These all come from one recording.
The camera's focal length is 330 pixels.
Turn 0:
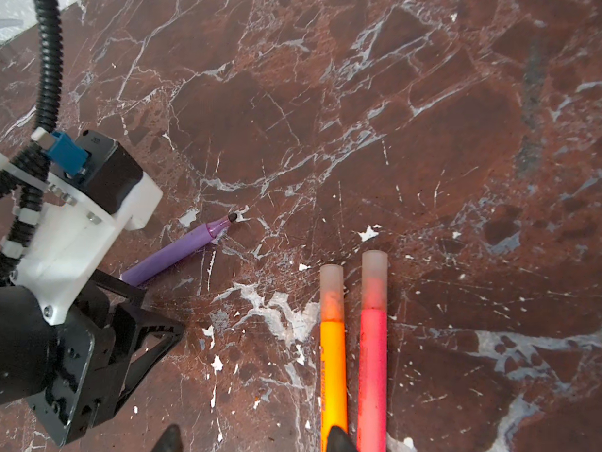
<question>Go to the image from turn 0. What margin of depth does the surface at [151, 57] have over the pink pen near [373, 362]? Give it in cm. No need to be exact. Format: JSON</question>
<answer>{"estimate_cm": 19}</answer>
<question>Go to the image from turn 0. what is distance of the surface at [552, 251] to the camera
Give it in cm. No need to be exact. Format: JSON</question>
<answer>{"estimate_cm": 21}</answer>
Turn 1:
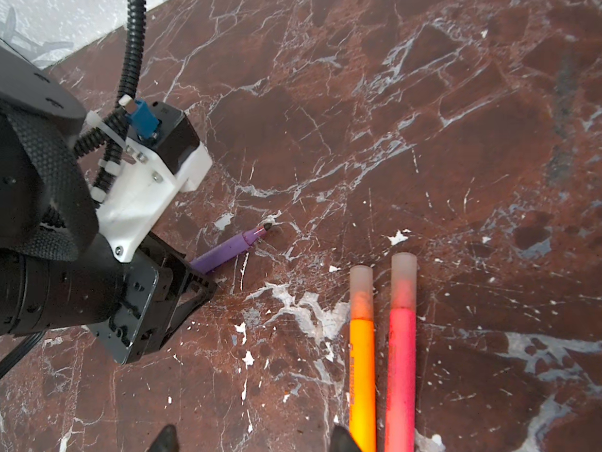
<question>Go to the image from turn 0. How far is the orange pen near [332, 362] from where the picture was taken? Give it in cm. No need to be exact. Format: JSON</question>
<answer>{"estimate_cm": 20}</answer>
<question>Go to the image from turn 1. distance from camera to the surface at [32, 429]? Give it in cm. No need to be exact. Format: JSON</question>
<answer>{"estimate_cm": 30}</answer>
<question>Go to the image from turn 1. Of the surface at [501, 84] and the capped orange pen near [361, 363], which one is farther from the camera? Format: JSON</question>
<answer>{"estimate": "surface at [501, 84]"}</answer>
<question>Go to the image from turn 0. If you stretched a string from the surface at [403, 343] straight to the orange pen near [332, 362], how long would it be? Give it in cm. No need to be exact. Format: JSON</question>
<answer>{"estimate_cm": 4}</answer>
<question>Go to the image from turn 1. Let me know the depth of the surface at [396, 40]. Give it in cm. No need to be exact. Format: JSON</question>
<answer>{"estimate_cm": 32}</answer>
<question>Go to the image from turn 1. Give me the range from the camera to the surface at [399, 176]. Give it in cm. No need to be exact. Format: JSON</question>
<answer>{"estimate_cm": 27}</answer>
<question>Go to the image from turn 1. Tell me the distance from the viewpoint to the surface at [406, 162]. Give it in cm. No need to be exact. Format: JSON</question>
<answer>{"estimate_cm": 27}</answer>
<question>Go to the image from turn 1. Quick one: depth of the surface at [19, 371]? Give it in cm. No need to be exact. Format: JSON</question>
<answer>{"estimate_cm": 34}</answer>
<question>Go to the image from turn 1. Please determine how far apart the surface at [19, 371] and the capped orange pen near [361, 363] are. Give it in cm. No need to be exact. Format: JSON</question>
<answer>{"estimate_cm": 41}</answer>
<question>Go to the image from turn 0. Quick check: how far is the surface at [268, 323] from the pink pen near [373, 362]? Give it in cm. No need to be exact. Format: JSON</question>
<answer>{"estimate_cm": 8}</answer>
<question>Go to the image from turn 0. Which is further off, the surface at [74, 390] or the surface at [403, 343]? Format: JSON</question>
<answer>{"estimate": "surface at [403, 343]"}</answer>
